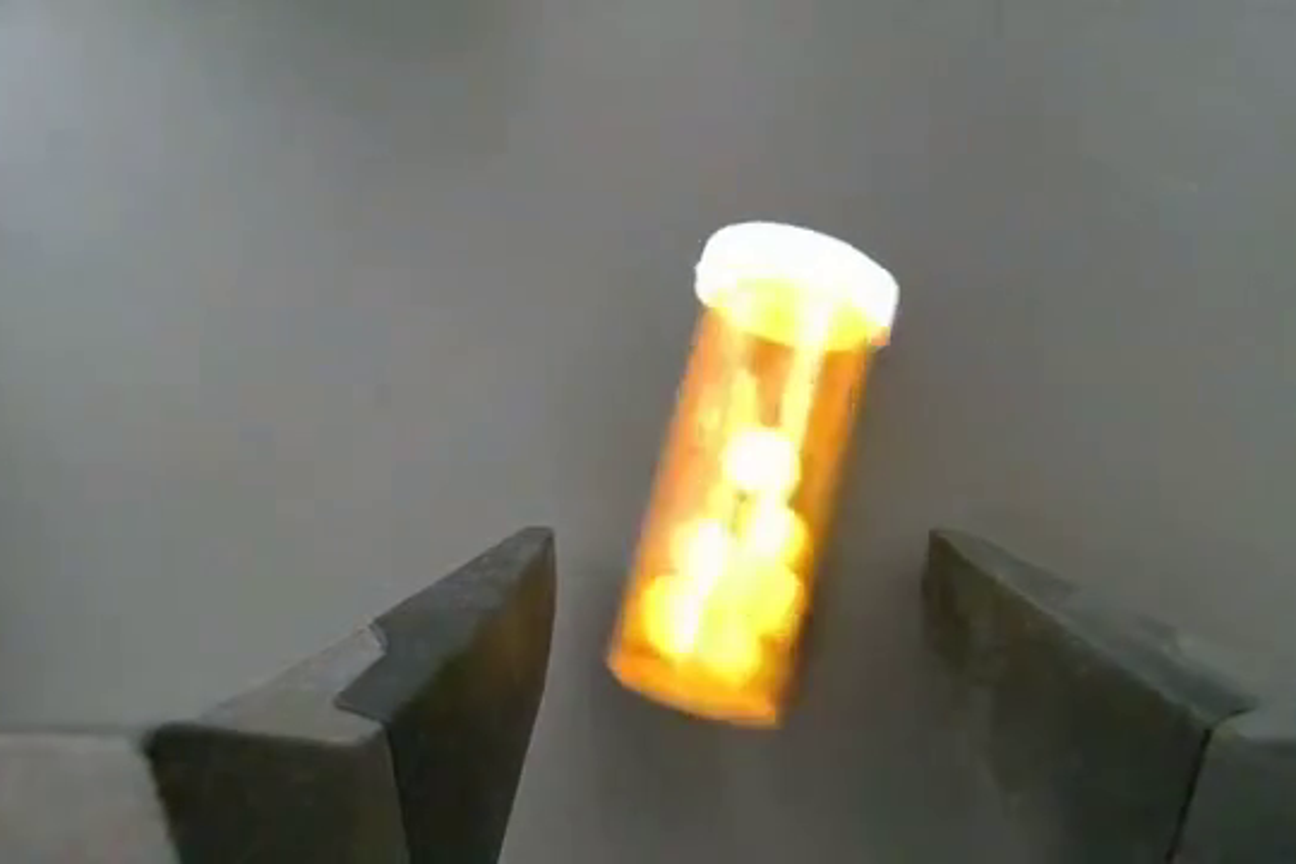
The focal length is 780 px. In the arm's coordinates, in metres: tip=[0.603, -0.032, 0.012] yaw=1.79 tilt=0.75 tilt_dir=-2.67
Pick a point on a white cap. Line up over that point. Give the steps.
White cap: pixel (759, 250)
Where the gripper would land: (738, 575)
Gap right in the picture: about 0.008 m
Gap up in the picture: about 0.039 m
Picture right, in the arm's axes = (cos(yaw), sin(yaw)) = (cos(1.79), sin(1.79)) = (-0.217, 0.976)
Picture up, in the arm's axes = (-sin(yaw), cos(yaw)) = (-0.976, -0.217)
Move = gap right * picture right + gap up * picture up = 0.008 * (-0.217, 0.976) + 0.039 * (-0.976, -0.217) = (-0.040, -0.001) m
Target = tip + move = (0.603, -0.032) + (-0.040, -0.001) = (0.563, -0.033) m
Length of the move = sqrt((-0.040)^2 + (-0.001)^2) = 0.040 m
Lined up already (within 0.02 m)? 0.040 >= 0.02, so no
